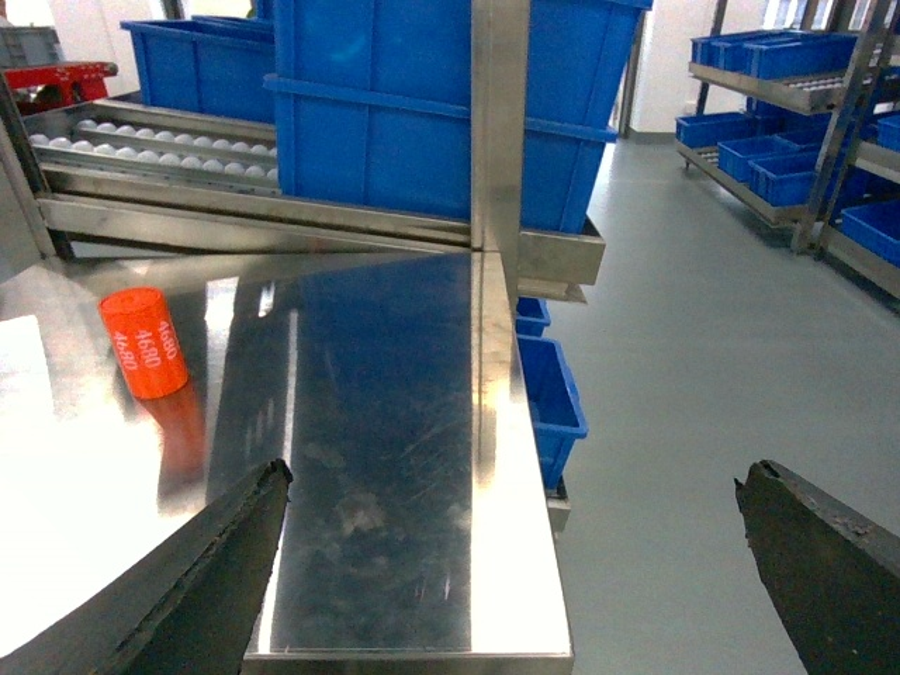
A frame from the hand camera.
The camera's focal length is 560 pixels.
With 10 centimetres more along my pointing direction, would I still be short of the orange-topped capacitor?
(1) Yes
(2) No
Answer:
1
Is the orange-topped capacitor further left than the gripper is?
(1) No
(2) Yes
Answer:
2
